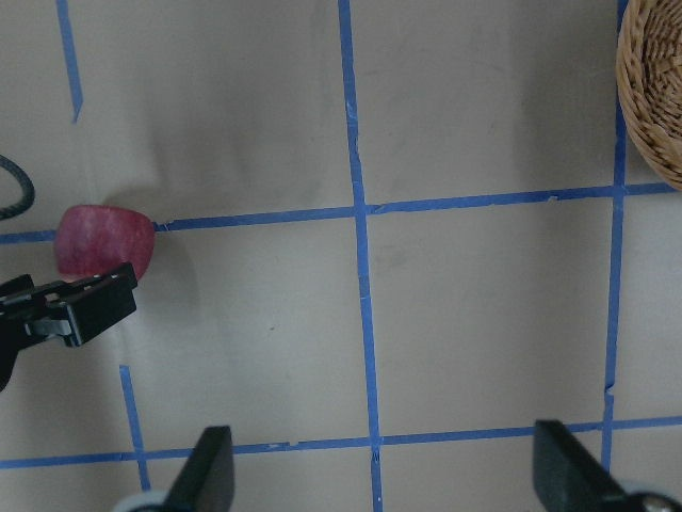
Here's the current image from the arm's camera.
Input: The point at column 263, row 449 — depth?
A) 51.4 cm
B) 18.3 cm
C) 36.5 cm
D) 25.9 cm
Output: A
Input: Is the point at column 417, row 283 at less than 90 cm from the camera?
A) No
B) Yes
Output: B
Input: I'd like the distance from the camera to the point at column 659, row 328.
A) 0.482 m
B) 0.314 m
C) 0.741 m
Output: A
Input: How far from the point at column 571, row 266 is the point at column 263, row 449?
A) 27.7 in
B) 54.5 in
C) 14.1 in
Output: C
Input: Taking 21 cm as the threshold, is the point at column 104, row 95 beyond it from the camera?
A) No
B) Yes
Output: B
